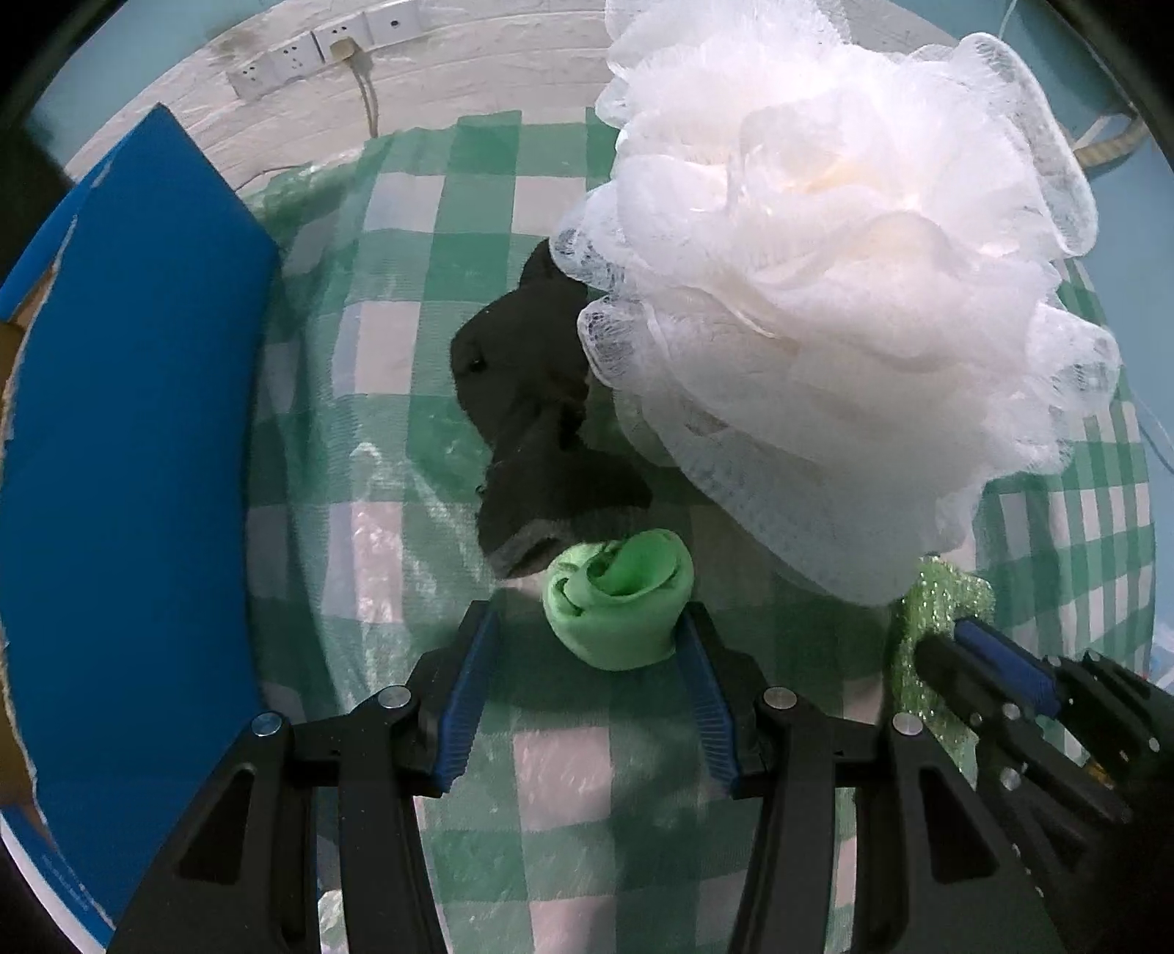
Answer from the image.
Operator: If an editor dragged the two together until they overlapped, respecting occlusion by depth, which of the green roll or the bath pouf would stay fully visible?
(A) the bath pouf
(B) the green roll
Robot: A
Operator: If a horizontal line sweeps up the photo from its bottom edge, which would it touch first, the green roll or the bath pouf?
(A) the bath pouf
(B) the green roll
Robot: B
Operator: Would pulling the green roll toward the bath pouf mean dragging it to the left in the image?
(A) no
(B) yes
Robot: A
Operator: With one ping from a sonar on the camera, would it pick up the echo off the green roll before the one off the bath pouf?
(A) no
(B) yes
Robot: A
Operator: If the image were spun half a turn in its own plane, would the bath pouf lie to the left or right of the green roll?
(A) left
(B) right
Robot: A
